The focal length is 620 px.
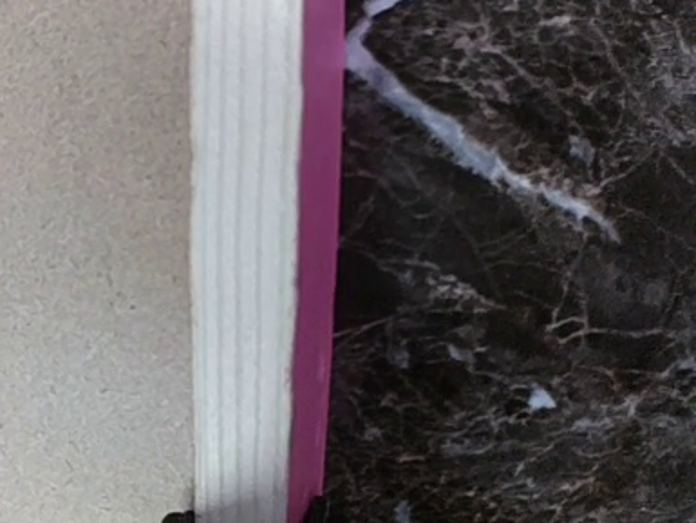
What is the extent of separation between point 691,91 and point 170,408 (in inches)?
3.58

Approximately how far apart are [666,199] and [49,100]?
9.3 cm

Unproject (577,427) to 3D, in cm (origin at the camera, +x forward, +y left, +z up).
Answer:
(8.8, -3.5, -2.5)

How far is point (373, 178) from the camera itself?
0.288 ft

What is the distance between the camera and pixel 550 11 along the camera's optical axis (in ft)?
0.251

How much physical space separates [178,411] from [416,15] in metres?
0.070

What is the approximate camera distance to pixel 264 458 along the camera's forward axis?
0.262 feet

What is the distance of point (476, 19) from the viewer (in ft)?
0.260

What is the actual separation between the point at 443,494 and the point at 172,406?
0.046 meters

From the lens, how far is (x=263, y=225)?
72 mm

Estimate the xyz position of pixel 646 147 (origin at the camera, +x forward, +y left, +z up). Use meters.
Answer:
(0.078, -0.041, 0.015)

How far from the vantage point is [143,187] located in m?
0.087

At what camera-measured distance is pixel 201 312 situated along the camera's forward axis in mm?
77

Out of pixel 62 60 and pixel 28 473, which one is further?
pixel 28 473

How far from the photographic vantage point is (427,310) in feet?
0.295

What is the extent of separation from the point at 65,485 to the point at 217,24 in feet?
0.292

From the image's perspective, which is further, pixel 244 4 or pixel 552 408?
pixel 552 408

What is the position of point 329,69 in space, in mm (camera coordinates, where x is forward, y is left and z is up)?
(78, 2, 25)

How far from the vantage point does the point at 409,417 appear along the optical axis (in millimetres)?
94
